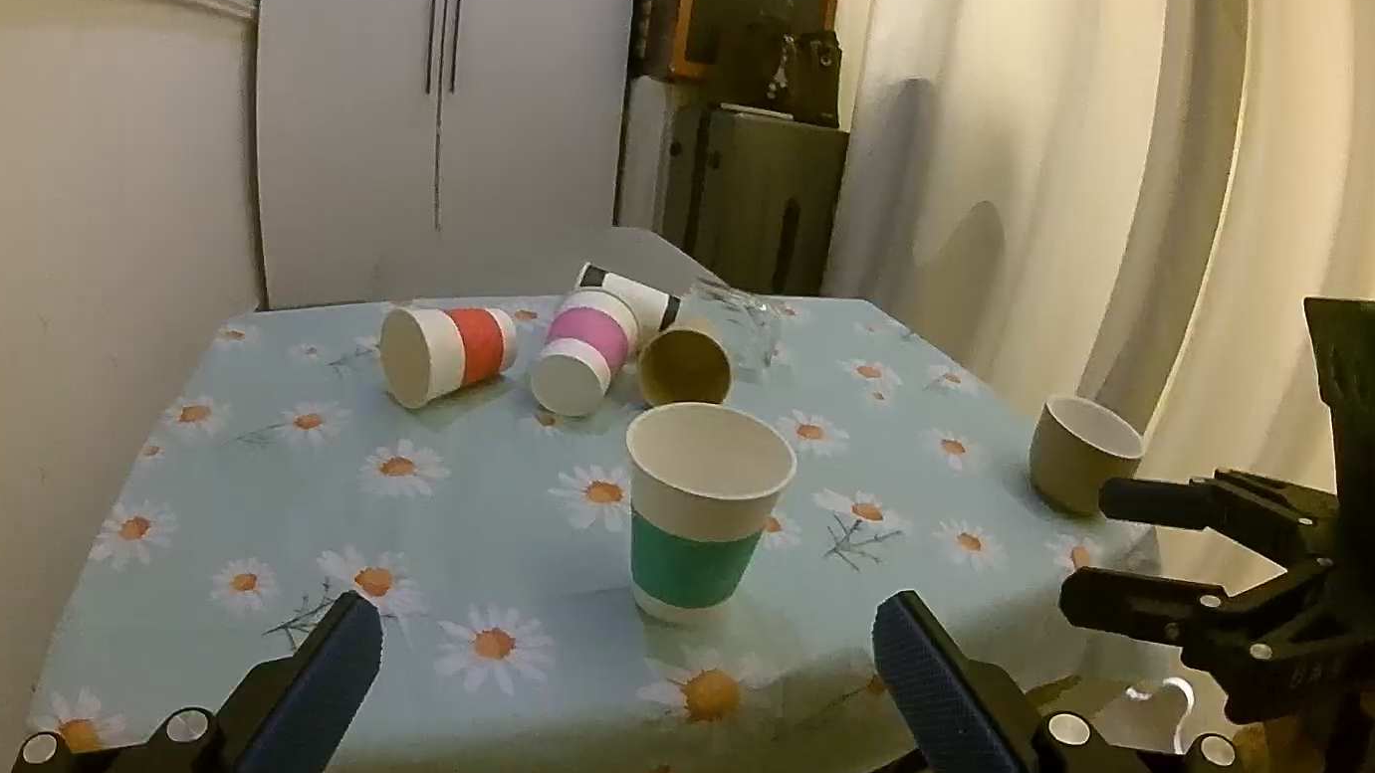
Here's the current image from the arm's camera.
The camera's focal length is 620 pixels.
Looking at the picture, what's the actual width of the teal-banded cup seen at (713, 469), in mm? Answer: 61 millimeters
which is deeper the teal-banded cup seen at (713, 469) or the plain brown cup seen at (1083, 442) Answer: the plain brown cup
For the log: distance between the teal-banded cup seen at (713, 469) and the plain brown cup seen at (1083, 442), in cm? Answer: 31 centimeters
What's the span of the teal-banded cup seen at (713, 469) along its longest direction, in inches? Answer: 4 inches
